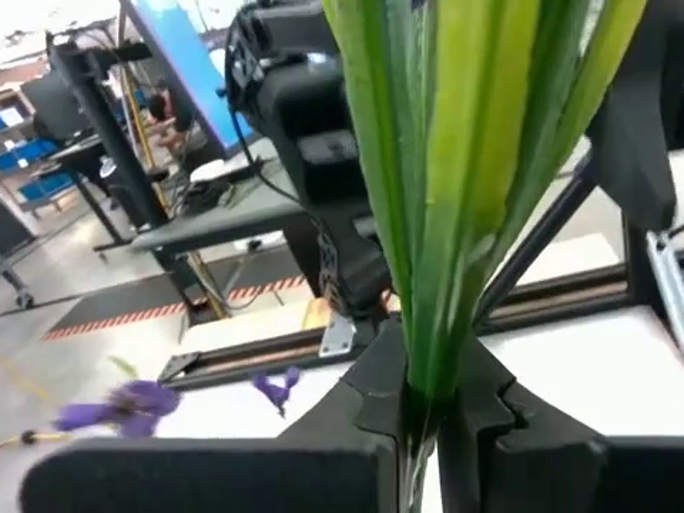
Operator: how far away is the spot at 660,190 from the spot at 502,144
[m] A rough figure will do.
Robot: 0.1 metres
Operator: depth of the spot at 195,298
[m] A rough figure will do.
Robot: 3.0 metres
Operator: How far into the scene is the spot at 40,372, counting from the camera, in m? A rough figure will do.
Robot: 3.1 metres
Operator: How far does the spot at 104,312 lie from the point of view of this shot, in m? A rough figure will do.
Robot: 3.5 metres
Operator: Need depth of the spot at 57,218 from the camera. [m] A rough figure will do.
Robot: 5.5 metres
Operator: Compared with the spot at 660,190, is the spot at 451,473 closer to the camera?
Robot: yep
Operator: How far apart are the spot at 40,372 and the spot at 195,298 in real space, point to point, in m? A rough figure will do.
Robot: 1.1 metres
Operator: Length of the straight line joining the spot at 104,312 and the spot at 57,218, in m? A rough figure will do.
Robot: 2.6 metres
